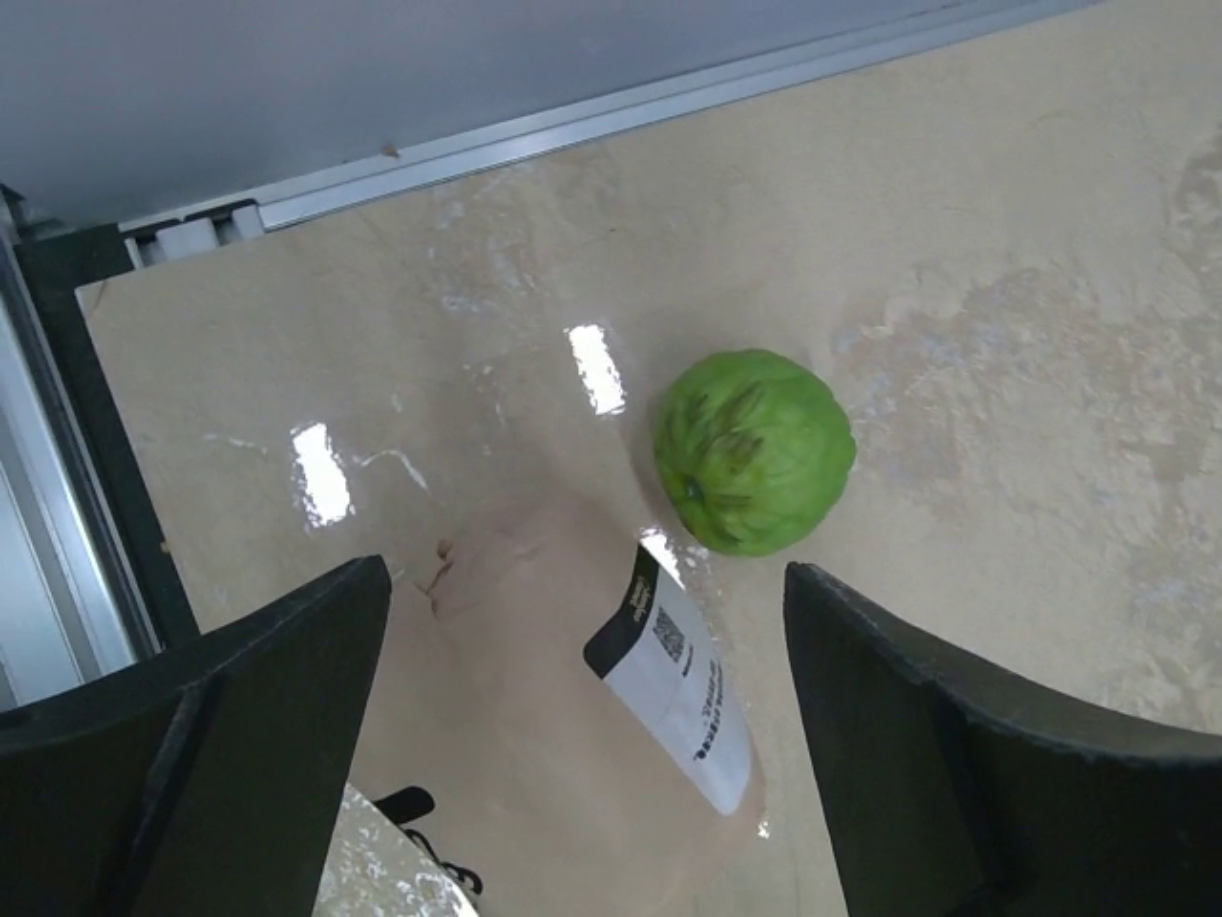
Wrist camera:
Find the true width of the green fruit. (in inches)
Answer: 3
